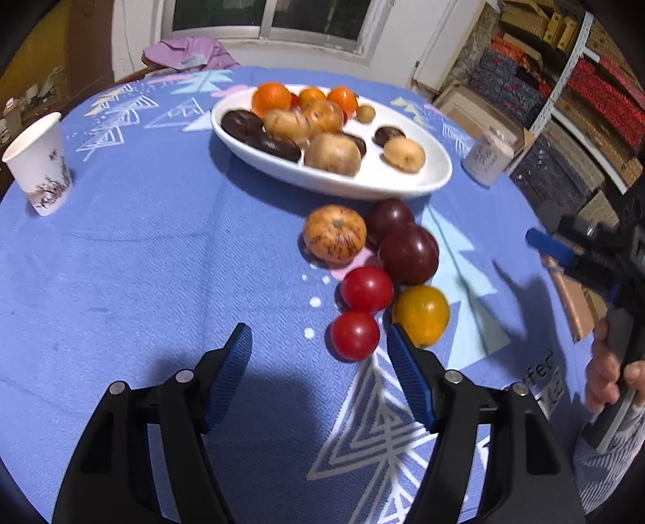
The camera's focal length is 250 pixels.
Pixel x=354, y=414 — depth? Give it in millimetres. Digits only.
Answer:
118
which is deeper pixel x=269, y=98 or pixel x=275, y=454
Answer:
pixel x=269, y=98
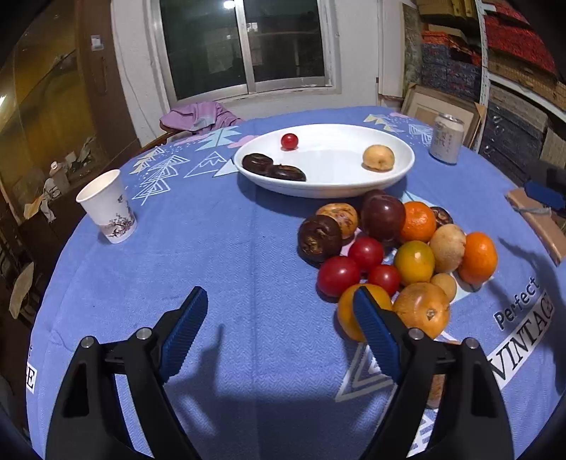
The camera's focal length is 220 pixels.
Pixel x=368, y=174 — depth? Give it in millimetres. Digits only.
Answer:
265
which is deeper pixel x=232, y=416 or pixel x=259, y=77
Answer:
pixel x=259, y=77
